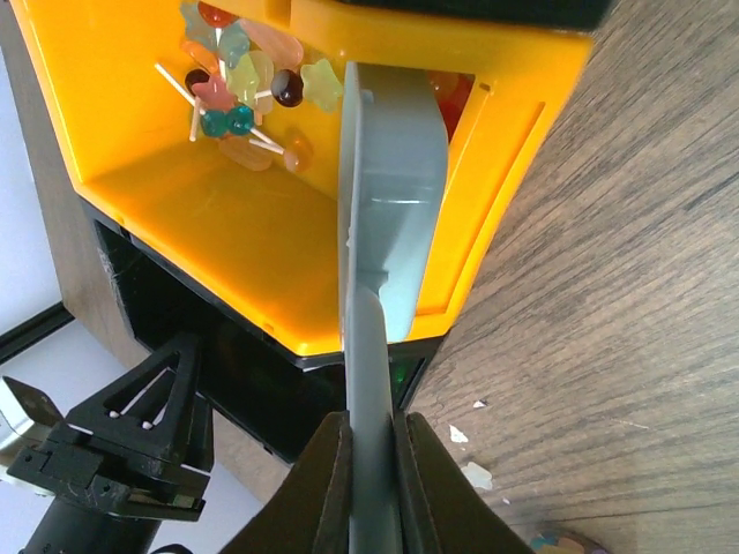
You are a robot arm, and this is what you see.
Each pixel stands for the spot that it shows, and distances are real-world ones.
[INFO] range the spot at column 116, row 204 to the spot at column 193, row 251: 45 millimetres
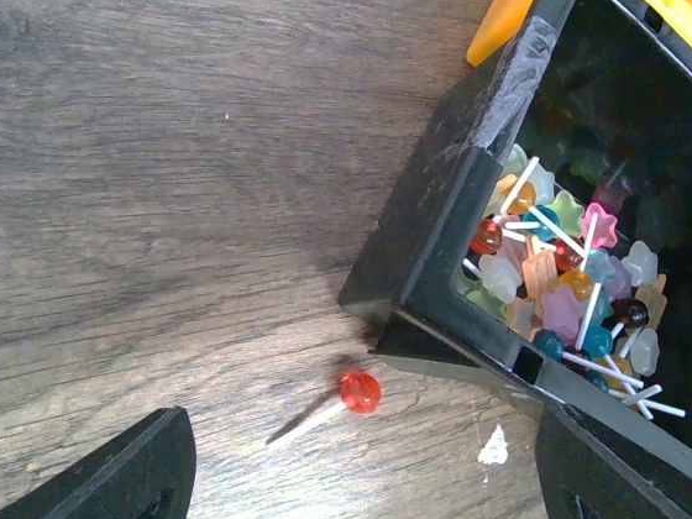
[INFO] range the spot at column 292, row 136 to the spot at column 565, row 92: 101 millimetres
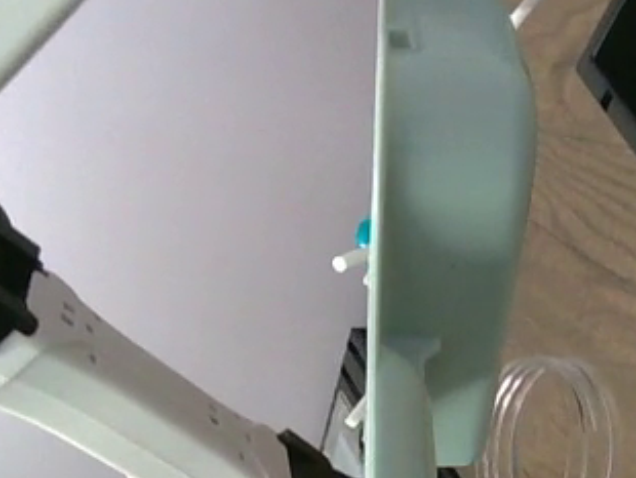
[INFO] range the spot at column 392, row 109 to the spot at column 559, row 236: 391 millimetres
